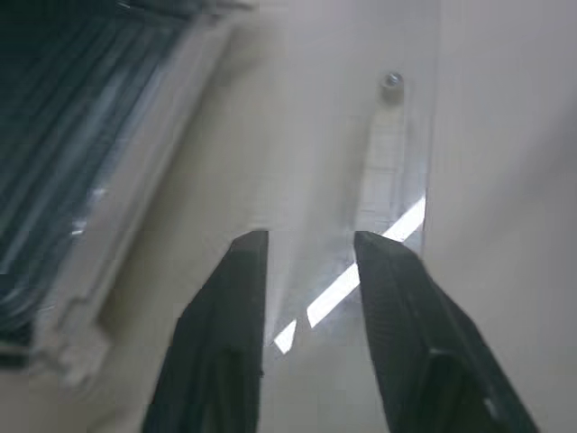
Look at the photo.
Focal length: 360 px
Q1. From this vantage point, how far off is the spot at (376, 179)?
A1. 0.184 m

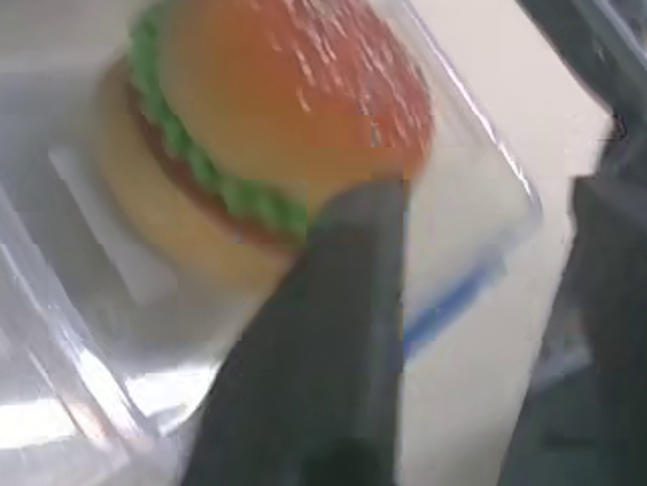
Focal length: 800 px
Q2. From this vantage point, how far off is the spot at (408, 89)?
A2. 0.262 m

